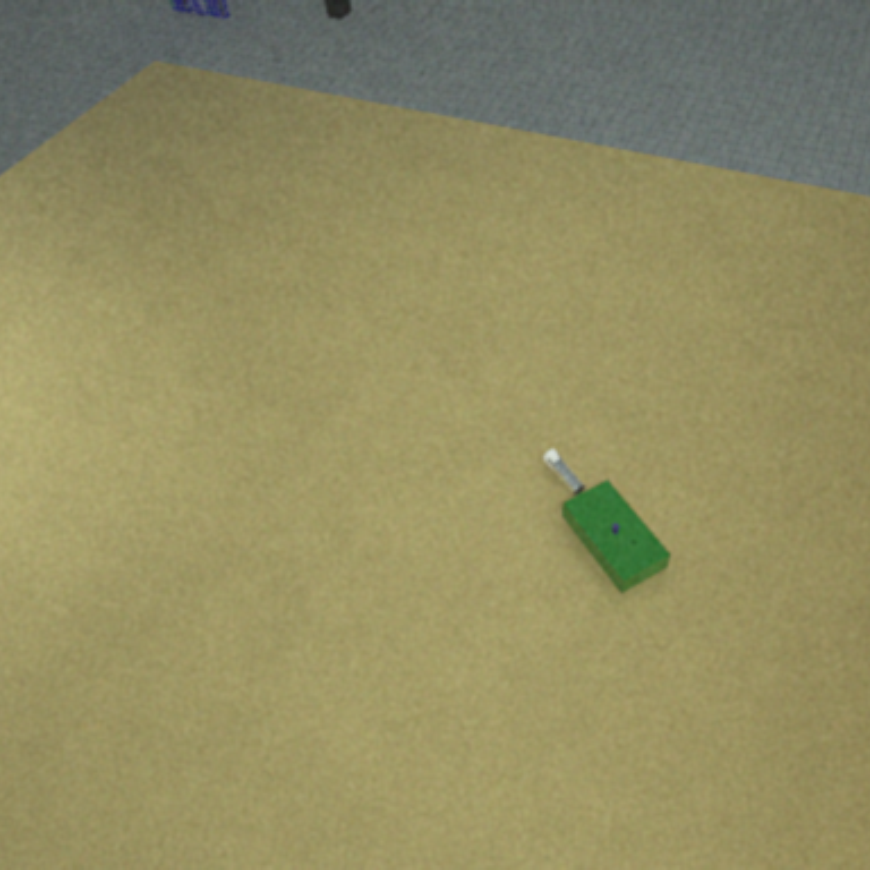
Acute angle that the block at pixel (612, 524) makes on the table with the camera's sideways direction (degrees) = 62
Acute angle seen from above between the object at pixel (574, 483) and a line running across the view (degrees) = 60
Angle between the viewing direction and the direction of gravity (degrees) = 39
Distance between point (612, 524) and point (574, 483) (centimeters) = 6
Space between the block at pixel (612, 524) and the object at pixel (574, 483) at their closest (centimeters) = 1
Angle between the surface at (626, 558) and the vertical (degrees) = 89
